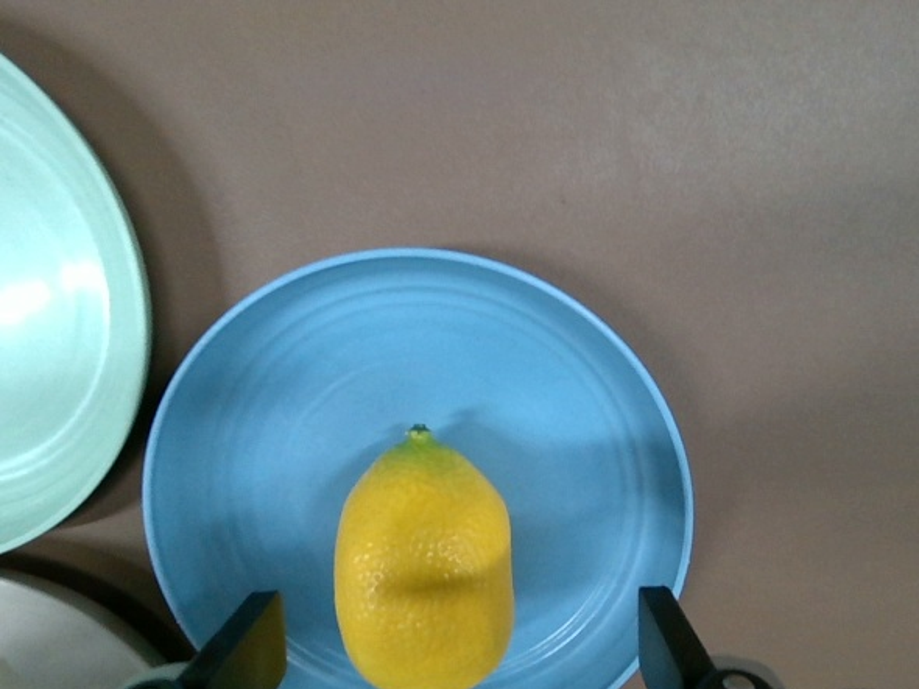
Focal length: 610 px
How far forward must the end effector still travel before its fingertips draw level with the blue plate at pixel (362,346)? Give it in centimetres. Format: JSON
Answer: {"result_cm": 5.9}
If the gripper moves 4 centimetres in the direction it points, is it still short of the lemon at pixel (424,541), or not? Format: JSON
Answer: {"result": false}
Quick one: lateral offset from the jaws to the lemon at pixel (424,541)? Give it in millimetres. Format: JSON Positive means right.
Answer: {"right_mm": -12}
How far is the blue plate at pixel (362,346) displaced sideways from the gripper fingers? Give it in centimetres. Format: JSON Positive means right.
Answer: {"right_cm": -3.9}
